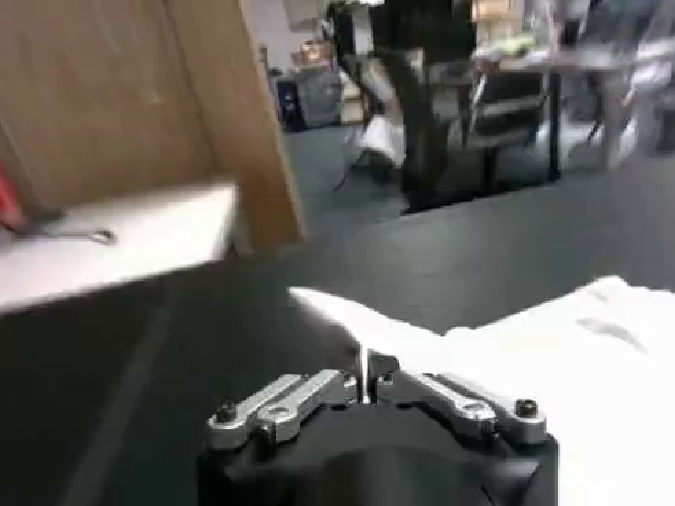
(1) In terms of distance from the camera, does the T-shirt at (x=619, y=385) exceed the point at (x=646, y=151)? Yes or no?
Solution: No.
(2) I need to know which is nearer the camera, the point at (x=506, y=326) or the point at (x=349, y=190).
Solution: point at (x=506, y=326)
(3) Under 1 m from the camera, the point at (x=462, y=310)? Yes or no?
Solution: Yes.
(4) Which has the larger distance to the camera, the point at (x=70, y=62) or the point at (x=349, y=160)?
Solution: point at (x=349, y=160)
(5) Report the point-to-point distance between the T-shirt at (x=619, y=385) and the point at (x=506, y=326). In m, please. A rough figure will do. Number only.
Solution: 0.09
(6) Estimate depth: the point at (x=36, y=312). In m, please. A rough figure will do. Number only.
Solution: 0.62
